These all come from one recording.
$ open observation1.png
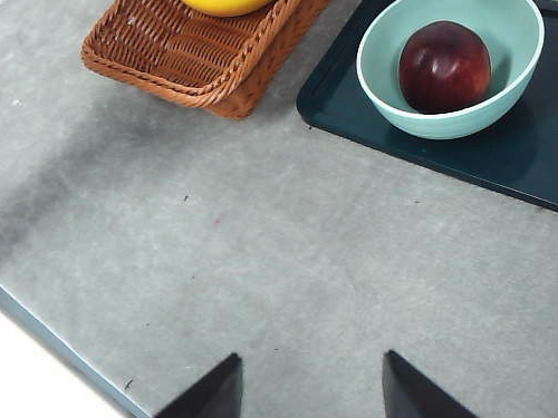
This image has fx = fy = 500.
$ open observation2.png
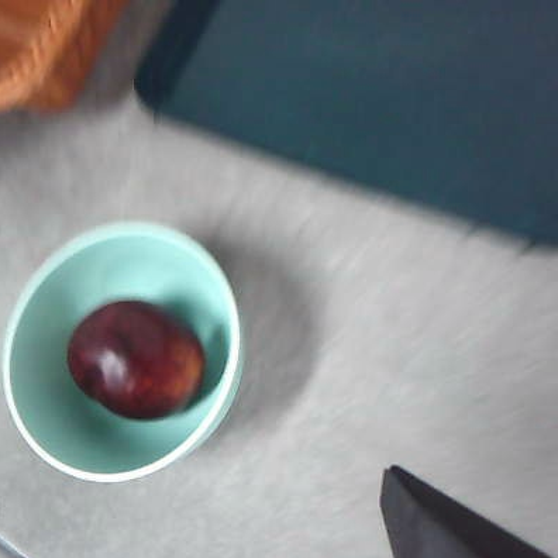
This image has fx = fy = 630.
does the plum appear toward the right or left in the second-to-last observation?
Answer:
Right.
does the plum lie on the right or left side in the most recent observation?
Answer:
Left.
